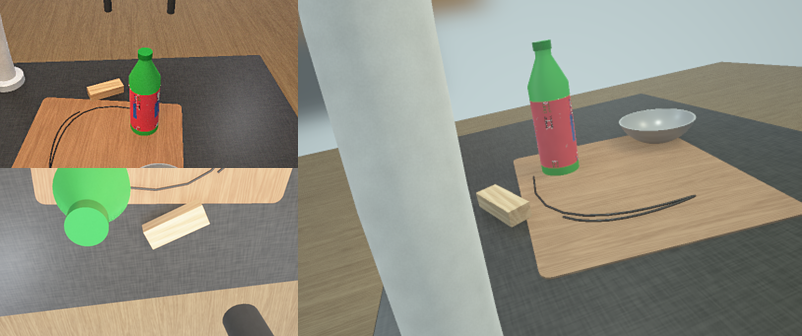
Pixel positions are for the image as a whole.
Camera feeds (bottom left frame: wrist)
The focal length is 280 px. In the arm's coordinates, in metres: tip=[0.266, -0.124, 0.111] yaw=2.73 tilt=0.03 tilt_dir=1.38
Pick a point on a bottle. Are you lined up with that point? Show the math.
Bottle: pixel (92, 183)
Where the gripper would land: (101, 217)
Error right in the image ~ -0.007 m
Error up in the image ~ 0.011 m
Image right, in the arm's axes = (cos(yaw), sin(yaw)) = (cos(2.73), sin(2.73)) = (-0.916, 0.400)
Image up, in the arm's axes = (-sin(yaw), cos(yaw)) = (-0.400, -0.916)
Move = error right * image right + error up * image up = -0.007 * (-0.916, 0.400) + 0.011 * (-0.400, -0.916) = (0.002, -0.013) m
Target = tip + move = (0.266, -0.124) + (0.002, -0.013) = (0.268, -0.137) m
Length of the move = sqrt(0.002**2 + (-0.013)**2) = 0.013 m
Lined up (within 0.02 m)? 0.013 < 0.02, so yes
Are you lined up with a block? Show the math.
Block: pixel (175, 224)
Where the gripper would land: (101, 217)
Error right in the image ~ 0.096 m
Error up in the image ~ -0.114 m
Image right, in the arm's axes = (cos(yaw), sin(yaw)) = (cos(2.73), sin(2.73)) = (-0.916, 0.400)
Image up, in the arm's axes = (-sin(yaw), cos(yaw)) = (-0.400, -0.916)
Move = error right * image right + error up * image up = 0.096 * (-0.916, 0.400) + (-0.114) * (-0.400, -0.916) = (-0.042, 0.143) m
Target = tip + move = (0.266, -0.124) + (-0.042, 0.143) = (0.224, 0.019) m
Length of the move = sqrt((-0.042)**2 + 0.143**2) = 0.149 m
Lined up (within 0.02 m)? 0.149 >= 0.02, so no
